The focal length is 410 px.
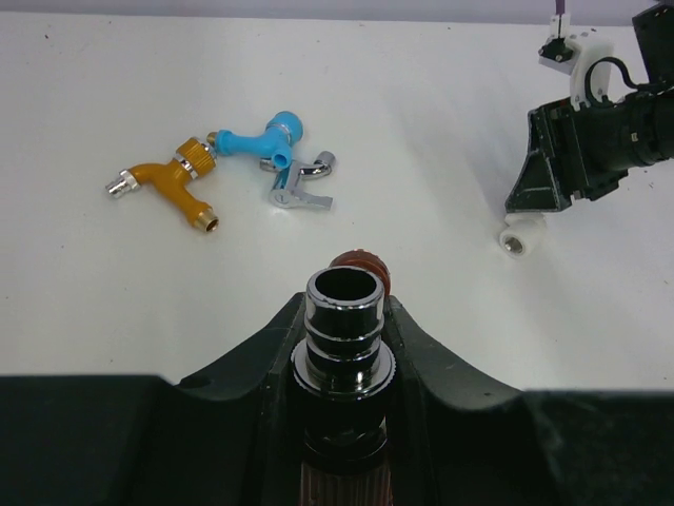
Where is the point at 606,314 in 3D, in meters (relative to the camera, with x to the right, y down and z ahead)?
(0.296, 0.069, 0.457)

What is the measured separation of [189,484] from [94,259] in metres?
0.410

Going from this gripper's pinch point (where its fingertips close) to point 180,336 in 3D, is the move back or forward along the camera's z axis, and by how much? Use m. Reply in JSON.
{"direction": "forward", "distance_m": 0.223}

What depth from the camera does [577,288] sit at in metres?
0.466

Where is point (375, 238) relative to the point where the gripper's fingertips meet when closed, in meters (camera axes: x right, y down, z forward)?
(0.035, -0.035, 0.303)

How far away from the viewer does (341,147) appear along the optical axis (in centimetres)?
50.3

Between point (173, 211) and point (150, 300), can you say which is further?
point (173, 211)

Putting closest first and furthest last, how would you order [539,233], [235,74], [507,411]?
[507,411] < [539,233] < [235,74]

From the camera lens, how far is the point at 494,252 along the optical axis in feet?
1.540

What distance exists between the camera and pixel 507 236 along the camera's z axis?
46.5cm

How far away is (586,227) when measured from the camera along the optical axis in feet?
1.670

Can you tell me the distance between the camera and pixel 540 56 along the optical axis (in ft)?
1.262

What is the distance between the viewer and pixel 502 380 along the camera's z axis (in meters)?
0.404

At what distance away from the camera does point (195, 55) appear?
0.531 metres

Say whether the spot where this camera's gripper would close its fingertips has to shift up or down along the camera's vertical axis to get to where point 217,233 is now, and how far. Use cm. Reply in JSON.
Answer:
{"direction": "up", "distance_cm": 4.0}

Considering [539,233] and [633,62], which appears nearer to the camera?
[539,233]

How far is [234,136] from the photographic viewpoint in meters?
0.449

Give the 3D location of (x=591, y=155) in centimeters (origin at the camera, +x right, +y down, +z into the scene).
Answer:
(22.8, -9.0, 37.3)

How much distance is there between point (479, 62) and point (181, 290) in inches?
21.12

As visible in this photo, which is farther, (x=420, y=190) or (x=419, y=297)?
(x=420, y=190)

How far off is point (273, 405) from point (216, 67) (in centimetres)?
54.8

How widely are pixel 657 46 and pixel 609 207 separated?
0.274m

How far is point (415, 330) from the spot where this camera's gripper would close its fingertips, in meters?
0.045

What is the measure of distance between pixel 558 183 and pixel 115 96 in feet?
1.640

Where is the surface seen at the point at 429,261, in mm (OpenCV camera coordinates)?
(95, 9, 450)

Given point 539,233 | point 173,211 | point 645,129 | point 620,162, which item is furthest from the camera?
point 539,233

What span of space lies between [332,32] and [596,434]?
25.90 inches
